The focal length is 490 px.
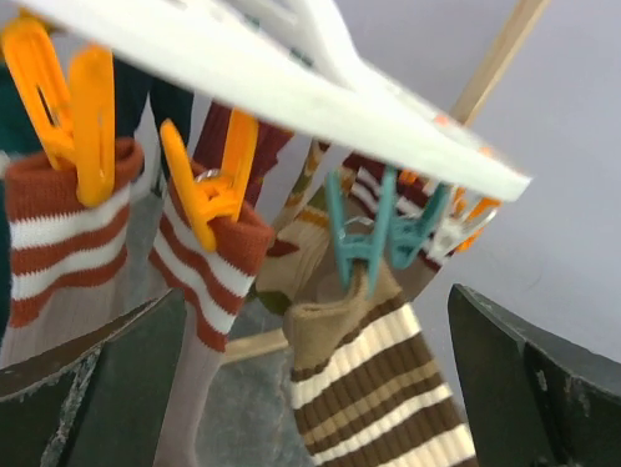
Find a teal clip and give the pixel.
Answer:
[372, 235]

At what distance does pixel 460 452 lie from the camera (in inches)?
8.73

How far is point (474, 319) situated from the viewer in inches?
4.90

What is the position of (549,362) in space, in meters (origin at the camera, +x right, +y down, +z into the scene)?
(0.043, 0.023, 0.086)

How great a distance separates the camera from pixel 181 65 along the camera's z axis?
133mm

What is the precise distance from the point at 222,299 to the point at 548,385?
0.127 m

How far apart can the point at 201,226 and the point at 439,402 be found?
0.447 feet

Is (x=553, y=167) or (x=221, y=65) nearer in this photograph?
(x=221, y=65)

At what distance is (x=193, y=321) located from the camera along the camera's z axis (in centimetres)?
19.5

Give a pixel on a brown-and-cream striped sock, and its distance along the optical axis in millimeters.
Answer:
[420, 425], 223 millimeters

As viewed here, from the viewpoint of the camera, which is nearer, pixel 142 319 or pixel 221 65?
pixel 142 319

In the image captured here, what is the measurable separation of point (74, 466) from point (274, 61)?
116 millimetres

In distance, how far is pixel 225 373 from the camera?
674 mm

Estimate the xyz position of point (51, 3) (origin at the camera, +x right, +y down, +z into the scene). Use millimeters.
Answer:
(-61, -54, 116)

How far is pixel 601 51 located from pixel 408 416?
49.1cm

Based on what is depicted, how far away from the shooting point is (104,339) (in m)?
0.101

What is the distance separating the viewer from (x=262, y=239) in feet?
0.577

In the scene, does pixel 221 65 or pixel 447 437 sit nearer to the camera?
pixel 221 65

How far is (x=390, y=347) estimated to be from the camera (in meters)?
0.225
